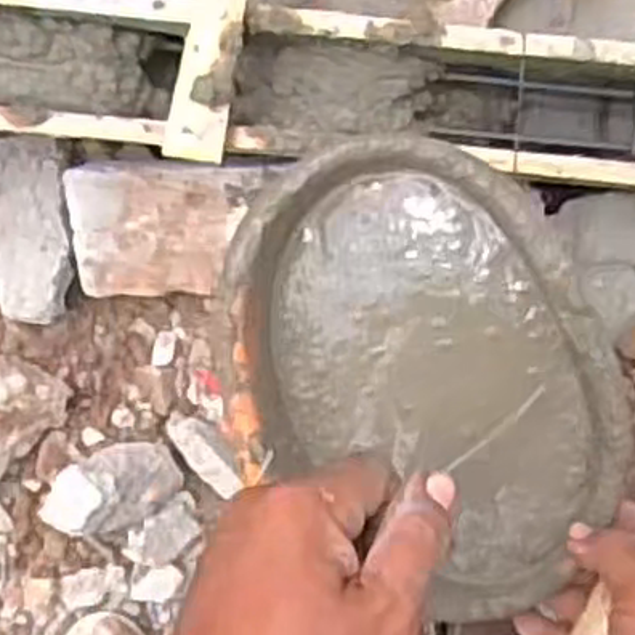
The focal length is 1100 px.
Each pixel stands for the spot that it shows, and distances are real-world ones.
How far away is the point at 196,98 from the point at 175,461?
371 mm

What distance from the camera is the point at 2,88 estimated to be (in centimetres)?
83.4

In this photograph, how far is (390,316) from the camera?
2.093ft

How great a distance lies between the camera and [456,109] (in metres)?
0.94

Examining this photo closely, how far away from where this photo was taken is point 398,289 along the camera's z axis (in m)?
0.63

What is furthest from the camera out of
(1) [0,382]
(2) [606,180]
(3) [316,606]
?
(1) [0,382]

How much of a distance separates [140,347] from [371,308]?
0.43 m

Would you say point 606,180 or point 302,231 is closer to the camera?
point 302,231

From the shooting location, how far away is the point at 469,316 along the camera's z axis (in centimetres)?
62.7

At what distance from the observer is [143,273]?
37.59 inches

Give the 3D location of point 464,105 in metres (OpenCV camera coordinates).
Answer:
(0.127, -0.184, 0.945)

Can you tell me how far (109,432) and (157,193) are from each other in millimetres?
234

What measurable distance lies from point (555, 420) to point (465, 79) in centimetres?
39.0

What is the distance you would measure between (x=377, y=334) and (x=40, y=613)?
1.830ft

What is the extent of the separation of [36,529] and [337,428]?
464 millimetres

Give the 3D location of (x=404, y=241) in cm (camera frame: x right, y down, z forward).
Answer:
(5.0, -4.4, 62.8)

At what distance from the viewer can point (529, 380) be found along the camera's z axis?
24.39 inches

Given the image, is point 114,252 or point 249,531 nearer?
point 249,531

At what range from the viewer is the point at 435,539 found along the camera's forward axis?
1.341ft

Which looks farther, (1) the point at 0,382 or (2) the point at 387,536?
(1) the point at 0,382

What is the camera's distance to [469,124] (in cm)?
95.6

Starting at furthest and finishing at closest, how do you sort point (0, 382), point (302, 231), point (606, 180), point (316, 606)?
point (0, 382)
point (606, 180)
point (302, 231)
point (316, 606)

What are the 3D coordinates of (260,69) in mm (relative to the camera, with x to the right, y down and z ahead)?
(-45, -198, 875)
